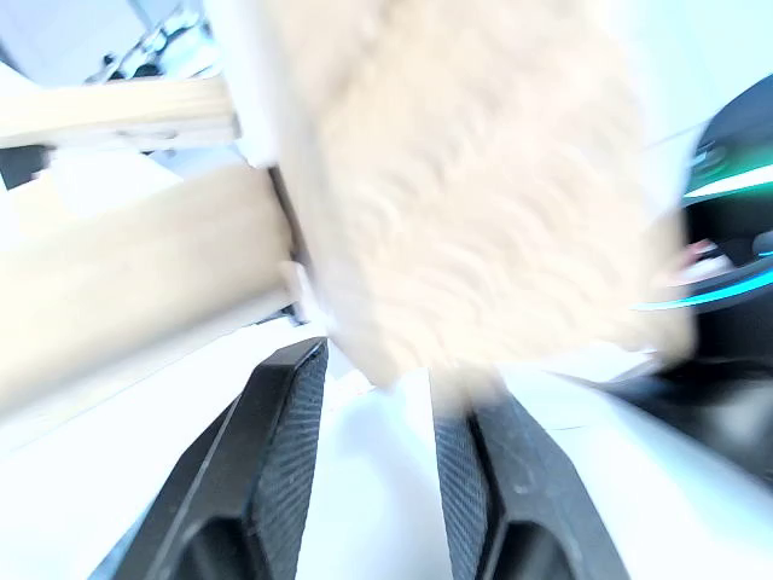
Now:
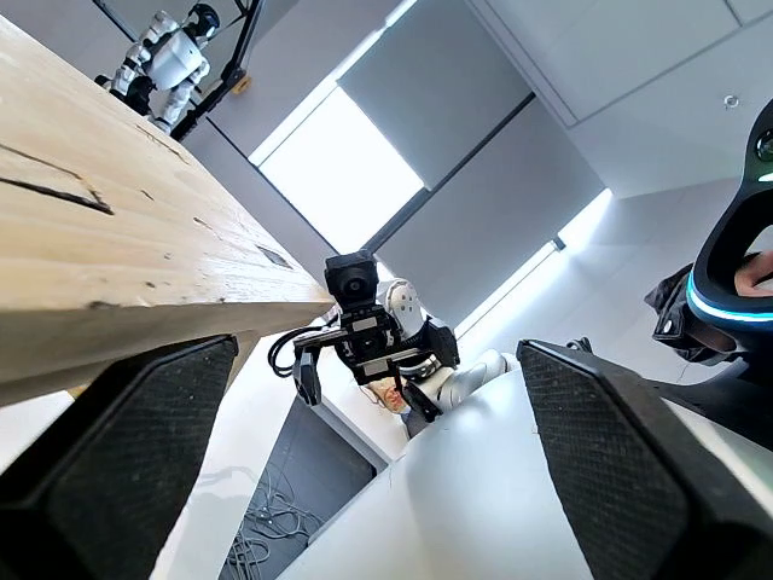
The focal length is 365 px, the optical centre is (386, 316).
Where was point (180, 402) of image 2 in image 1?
on the gripper
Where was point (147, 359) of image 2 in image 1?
on the gripper
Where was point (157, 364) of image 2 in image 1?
on the gripper
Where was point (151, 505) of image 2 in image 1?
on the gripper
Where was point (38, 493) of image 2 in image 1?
on the gripper
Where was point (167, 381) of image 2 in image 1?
on the gripper
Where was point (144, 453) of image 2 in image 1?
on the gripper
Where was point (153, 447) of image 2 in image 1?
on the gripper
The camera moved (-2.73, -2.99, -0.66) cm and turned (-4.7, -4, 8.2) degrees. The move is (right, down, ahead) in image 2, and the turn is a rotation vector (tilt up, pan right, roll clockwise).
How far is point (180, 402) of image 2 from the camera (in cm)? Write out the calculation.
Match in image 1: it moves with the camera, so can't triangulate
Depth by eye ≈ 7.1 cm
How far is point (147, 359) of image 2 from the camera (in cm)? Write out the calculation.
Match in image 1: it moves with the camera, so can't triangulate
Depth by eye ≈ 6.7 cm
